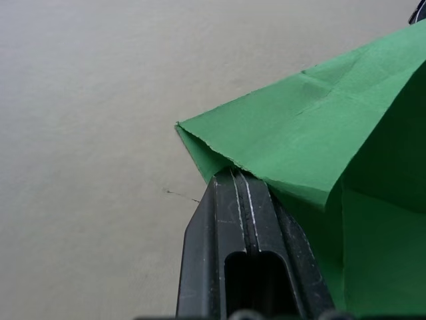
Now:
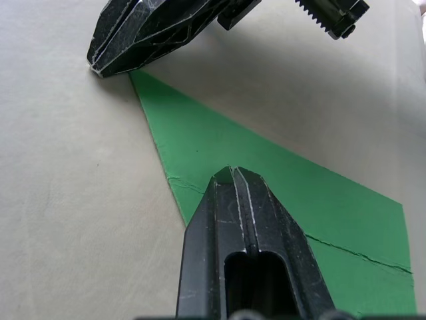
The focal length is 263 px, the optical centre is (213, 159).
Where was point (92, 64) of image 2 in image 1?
moved
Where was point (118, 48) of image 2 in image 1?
moved
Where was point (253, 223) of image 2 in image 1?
on the gripper
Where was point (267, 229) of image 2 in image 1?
on the gripper
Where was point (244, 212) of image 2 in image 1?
on the gripper
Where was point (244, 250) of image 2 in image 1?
on the gripper
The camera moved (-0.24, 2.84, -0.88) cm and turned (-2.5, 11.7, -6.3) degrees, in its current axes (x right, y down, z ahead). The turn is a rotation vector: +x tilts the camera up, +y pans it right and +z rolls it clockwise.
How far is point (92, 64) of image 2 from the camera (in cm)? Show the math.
In image 1: it moved, so can't triangulate
Depth by eye: about 9.6 cm
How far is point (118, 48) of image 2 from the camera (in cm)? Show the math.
In image 1: it moved, so can't triangulate
Depth by eye: about 9.2 cm
